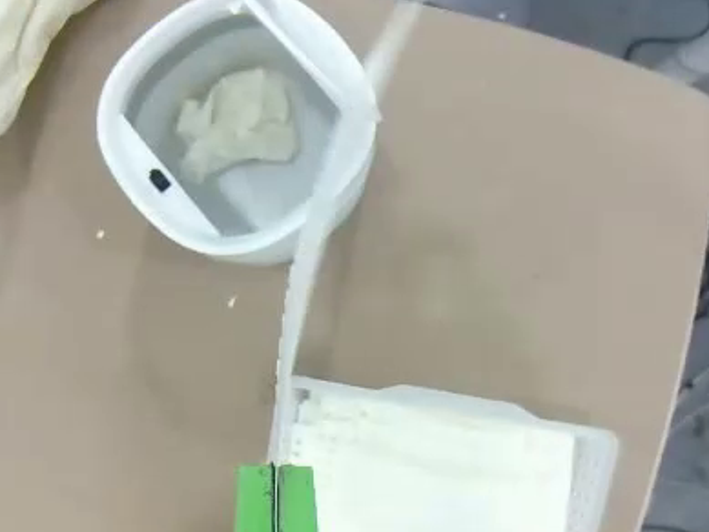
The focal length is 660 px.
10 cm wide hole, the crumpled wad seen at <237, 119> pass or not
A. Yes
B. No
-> A.
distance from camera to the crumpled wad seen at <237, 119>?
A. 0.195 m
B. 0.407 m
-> B.
